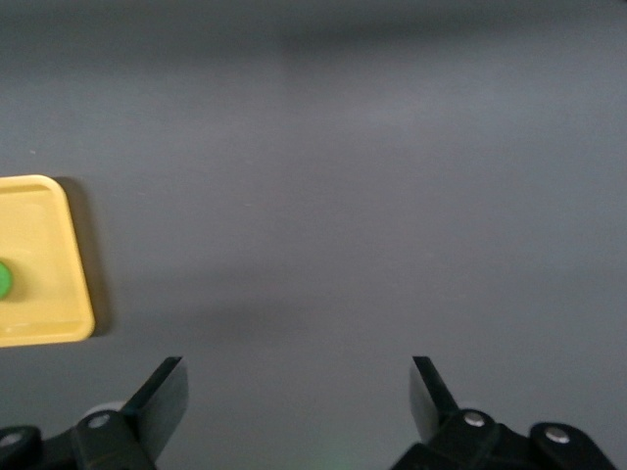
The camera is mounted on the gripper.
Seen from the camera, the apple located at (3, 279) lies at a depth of 599 mm.
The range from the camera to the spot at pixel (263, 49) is 536 mm.
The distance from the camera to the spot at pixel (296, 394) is 649 mm.
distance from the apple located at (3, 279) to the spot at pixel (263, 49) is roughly 543 mm
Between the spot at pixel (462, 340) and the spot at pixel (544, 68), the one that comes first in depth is the spot at pixel (544, 68).
